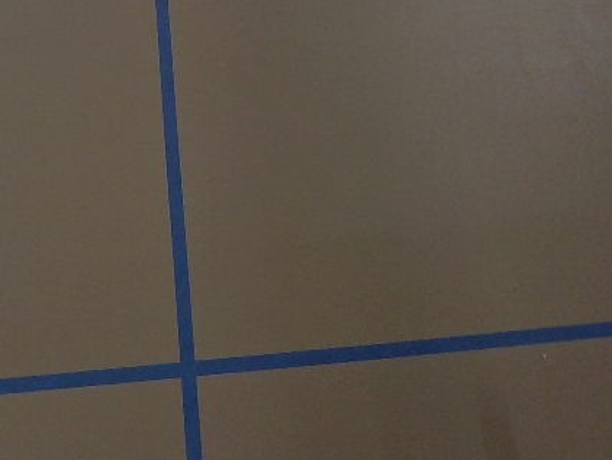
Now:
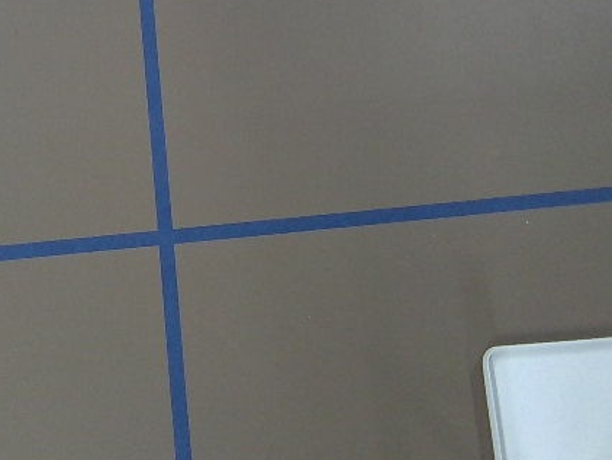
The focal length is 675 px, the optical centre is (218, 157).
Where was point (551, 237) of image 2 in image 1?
[570, 372]
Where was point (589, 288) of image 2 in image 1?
[609, 425]
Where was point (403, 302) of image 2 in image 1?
[426, 440]
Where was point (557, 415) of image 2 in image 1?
out of view
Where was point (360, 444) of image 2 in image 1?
out of view
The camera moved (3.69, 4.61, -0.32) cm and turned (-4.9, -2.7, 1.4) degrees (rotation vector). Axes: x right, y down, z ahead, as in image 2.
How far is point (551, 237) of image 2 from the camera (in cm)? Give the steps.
Same point in image 1: (570, 372)
Lens distortion: small
Corrected for the turn = (570, 372) rotated by (4.9, 2.7, -1.4) degrees = (607, 306)
Disparity in y = 306 - 237 = 69 px
Pixels from centre = 306 - 157 = 149 px
Depth = (focal length * move down - pixels from centre * move ahead) / disparity = (675 * 4.61 - 149 * (-0.32)) / 69 = (3111.75 - (-47.68)) / 69 = 3159.43 / 69 = 45.8 cm
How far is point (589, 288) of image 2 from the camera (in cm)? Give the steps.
Same point in image 1: (609, 425)
Lens distortion: small
Corrected for the turn = (609, 425) rotated by (4.9, 2.7, -1.4) degrees = (646, 357)
Disparity in y = 357 - 288 = 69 px
Pixels from centre = 357 - 157 = 200 px
Depth = (focal length * move down - pixels from centre * move ahead) / disparity = (675 * 4.61 - 200 * (-0.32)) / 69 = (3111.75 - (-64)) / 69 = 3175.75 / 69 = 46.0 cm
